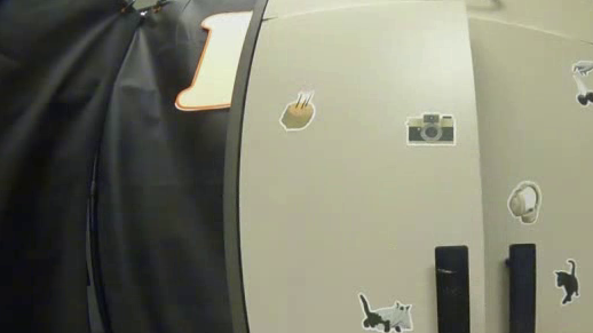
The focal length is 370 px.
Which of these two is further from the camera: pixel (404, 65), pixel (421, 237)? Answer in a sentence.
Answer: I think pixel (404, 65).
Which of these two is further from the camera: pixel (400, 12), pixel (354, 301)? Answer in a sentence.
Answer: I think pixel (400, 12).
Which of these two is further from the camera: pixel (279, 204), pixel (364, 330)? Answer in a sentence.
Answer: I think pixel (279, 204).
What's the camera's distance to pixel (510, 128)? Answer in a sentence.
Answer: It's about 334 mm away.
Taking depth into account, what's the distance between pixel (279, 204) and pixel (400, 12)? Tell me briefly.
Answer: Around 252 mm, point to point.
